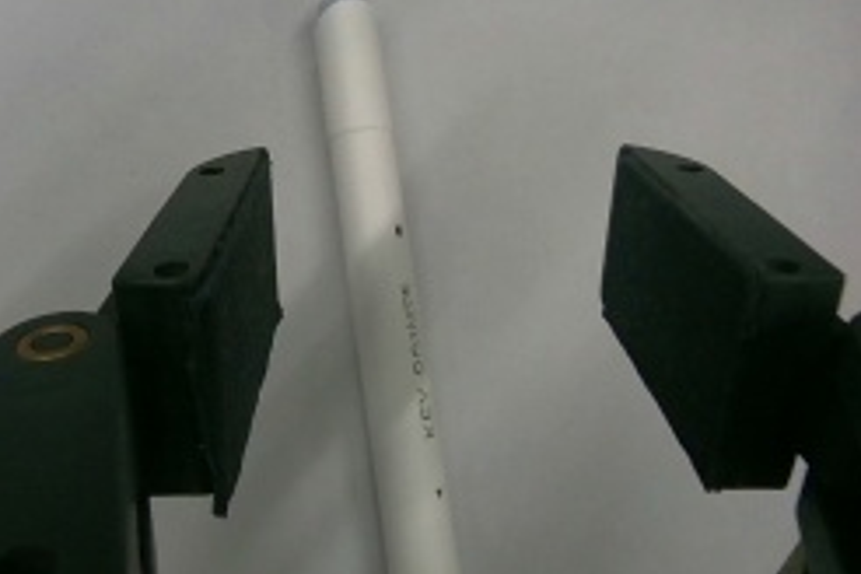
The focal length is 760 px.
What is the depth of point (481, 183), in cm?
16.2
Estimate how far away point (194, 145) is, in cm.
15.3
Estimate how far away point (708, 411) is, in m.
0.083
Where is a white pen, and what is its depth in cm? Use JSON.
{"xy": [393, 365], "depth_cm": 14.3}
